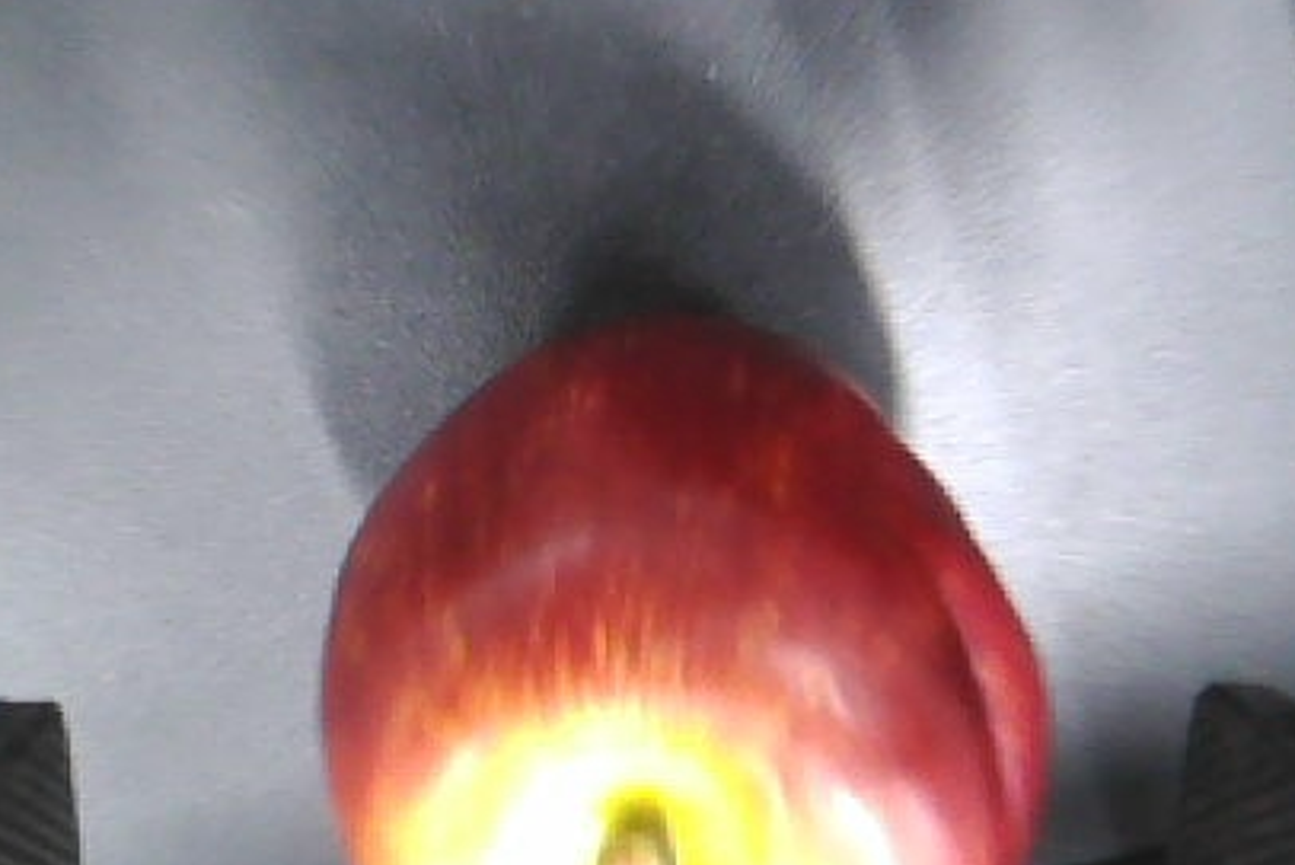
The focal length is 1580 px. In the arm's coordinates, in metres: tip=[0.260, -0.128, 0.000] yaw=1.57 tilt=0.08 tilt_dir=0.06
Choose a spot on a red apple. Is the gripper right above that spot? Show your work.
Red apple: at (687, 707)
Where the gripper would land: (628, 700)
Offset right in the picture: about 0.005 m
Offset up in the picture: about 0.000 m
Picture right, in the arm's axes = (cos(yaw), sin(yaw)) = (cos(1.57), sin(1.57)) = (0.001, 1.000)
Picture up, in the arm's axes = (-sin(yaw), cos(yaw)) = (-1.000, 0.001)
Move = offset right * picture right + offset up * picture up = 0.005 * (0.001, 1.000) + 0.000 * (-1.000, 0.001) = (0.000, 0.005) m
New position = tip + move = (0.260, -0.128) + (0.000, 0.005) = (0.260, -0.123) m
Length of the move = sqrt(0.000^2 + 0.005^2) = 0.005 m
Lined up (within 0.02 m)? 0.005 < 0.02, so yes
